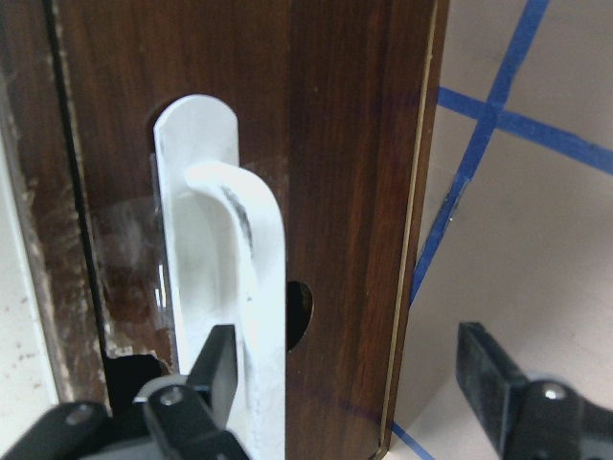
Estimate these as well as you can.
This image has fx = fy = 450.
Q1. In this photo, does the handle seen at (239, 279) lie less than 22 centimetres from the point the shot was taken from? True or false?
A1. True

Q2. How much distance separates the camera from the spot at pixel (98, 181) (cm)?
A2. 12.5

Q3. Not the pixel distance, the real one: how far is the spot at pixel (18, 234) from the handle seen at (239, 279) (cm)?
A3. 6.0

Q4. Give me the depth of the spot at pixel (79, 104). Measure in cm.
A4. 11.6

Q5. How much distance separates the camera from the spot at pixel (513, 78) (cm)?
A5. 21.7

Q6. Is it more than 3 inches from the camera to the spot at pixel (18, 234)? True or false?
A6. True

